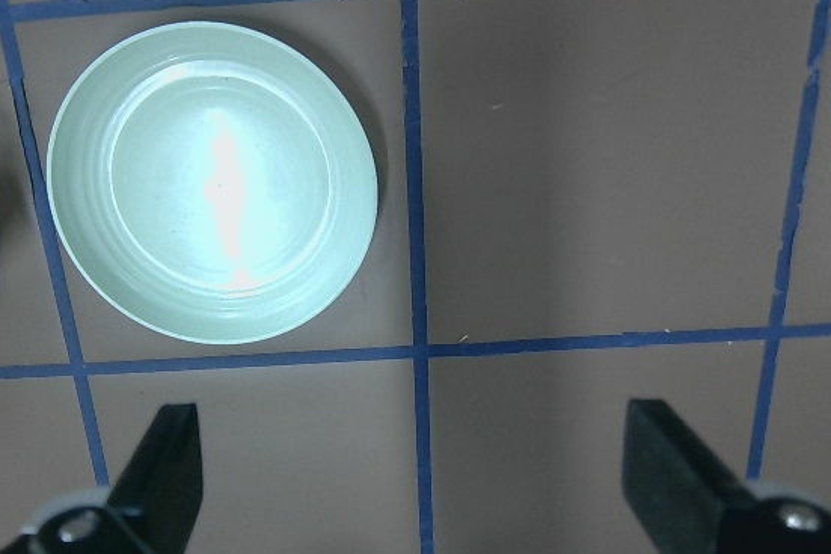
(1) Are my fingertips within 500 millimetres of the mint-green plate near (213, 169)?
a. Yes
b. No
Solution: a
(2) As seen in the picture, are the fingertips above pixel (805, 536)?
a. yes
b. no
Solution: a
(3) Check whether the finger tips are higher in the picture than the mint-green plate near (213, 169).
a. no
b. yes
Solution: a
